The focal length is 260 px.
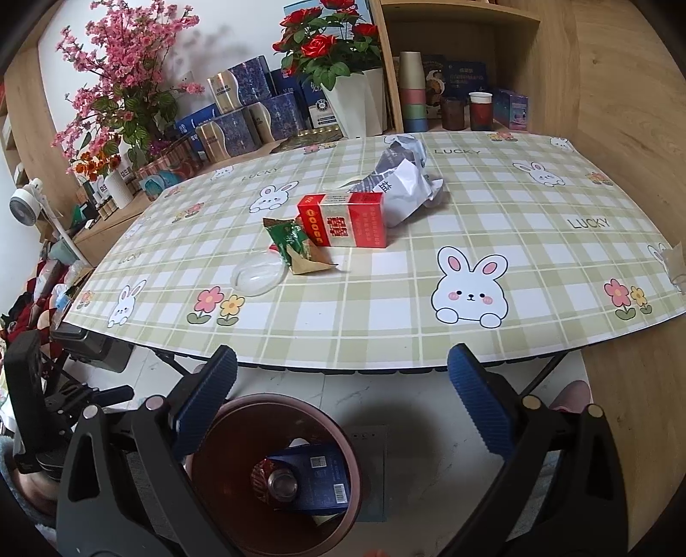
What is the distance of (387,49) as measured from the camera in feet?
1.401

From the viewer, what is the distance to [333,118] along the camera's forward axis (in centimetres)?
80.7

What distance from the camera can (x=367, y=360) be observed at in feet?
0.635

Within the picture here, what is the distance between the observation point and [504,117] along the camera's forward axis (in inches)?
22.98

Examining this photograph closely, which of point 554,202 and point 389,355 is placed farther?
point 554,202

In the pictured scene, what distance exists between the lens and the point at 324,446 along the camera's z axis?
1.289ft

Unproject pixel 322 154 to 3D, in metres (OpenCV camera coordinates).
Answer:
(-0.046, -0.261, 0.532)

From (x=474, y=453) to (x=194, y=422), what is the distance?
651 mm

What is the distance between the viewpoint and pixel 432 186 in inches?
11.89

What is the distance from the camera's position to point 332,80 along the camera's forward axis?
1.497 ft

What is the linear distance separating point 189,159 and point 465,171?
92.1 cm

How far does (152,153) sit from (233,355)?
123.7cm

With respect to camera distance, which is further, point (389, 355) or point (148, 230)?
point (148, 230)

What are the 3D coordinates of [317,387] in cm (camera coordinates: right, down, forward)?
(-7.4, 31.1, 68.0)

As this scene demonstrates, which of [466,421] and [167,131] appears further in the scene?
[167,131]

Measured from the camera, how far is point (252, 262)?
12.05 inches

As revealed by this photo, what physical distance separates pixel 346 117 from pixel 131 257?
610 millimetres
